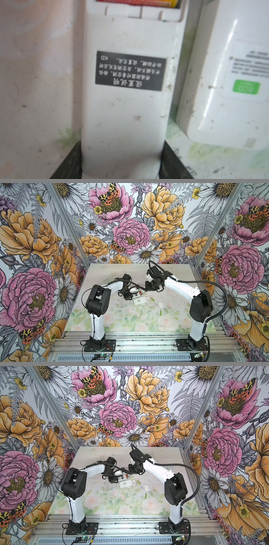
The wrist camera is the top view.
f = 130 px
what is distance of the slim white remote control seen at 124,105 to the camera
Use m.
0.070m.
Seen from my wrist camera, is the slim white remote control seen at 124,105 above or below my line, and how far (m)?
0.043m up.
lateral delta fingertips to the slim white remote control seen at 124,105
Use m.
0.003m right.
